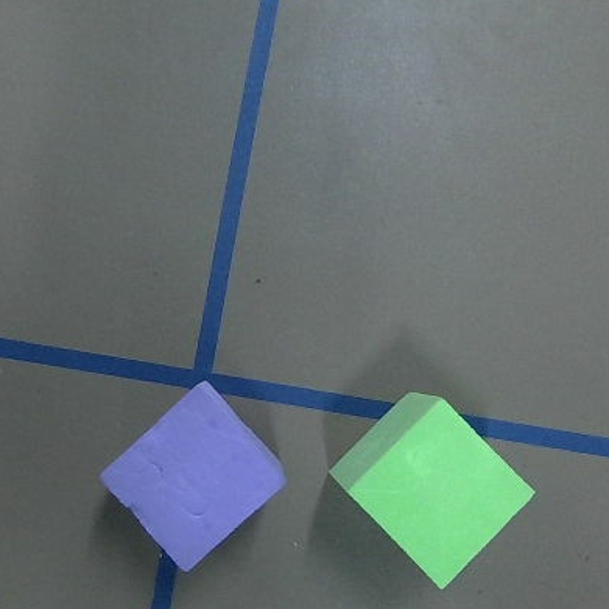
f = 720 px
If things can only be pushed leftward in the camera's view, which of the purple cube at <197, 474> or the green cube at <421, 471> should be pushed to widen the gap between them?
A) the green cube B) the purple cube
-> B)
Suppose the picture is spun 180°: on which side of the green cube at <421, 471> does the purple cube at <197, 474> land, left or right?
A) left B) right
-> B)
